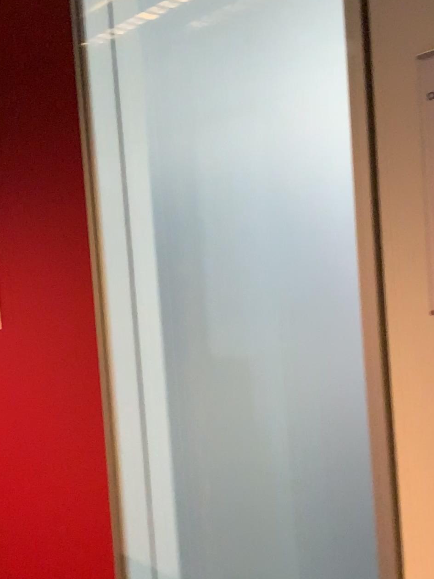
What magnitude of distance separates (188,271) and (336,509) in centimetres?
40

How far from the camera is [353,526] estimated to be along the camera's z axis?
71 centimetres

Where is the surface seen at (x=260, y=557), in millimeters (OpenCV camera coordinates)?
(58, 358, 977)

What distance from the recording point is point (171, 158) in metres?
1.04

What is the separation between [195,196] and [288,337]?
0.91 feet

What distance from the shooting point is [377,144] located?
65 cm

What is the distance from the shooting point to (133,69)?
1032mm

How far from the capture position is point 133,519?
3.38ft

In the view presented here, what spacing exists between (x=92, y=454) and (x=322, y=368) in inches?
16.8

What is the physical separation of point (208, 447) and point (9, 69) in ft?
2.16

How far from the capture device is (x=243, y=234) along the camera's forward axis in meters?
0.93

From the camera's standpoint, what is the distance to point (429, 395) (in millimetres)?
630

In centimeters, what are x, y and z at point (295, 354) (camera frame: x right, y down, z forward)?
(9, 8, 85)

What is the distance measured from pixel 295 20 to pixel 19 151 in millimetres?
533

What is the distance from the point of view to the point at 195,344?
41.1 inches

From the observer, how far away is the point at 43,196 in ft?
3.59

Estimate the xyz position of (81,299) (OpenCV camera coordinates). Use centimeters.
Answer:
(-19, 1, 104)
